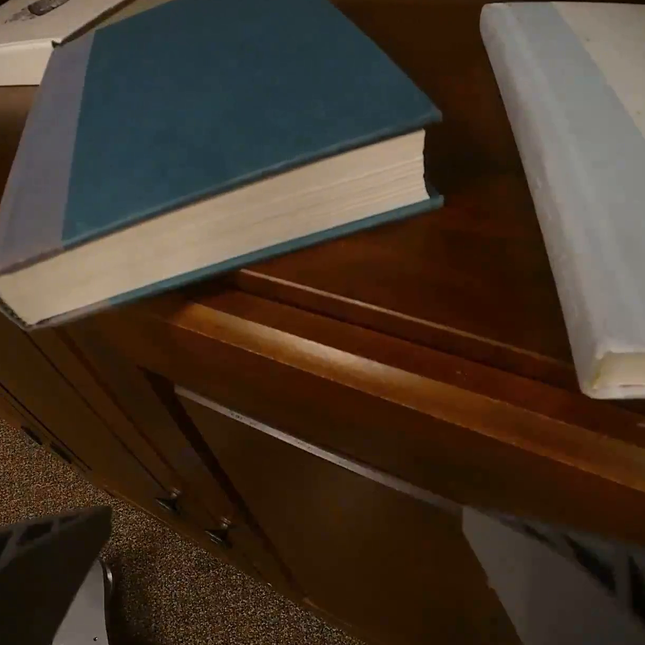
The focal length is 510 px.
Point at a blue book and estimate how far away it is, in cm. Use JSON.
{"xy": [218, 131], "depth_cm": 18.1}
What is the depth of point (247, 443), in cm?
26.9
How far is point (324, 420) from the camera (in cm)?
19.4
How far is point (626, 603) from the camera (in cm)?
6.4
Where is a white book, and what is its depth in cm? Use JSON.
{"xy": [7, 47], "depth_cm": 35.0}
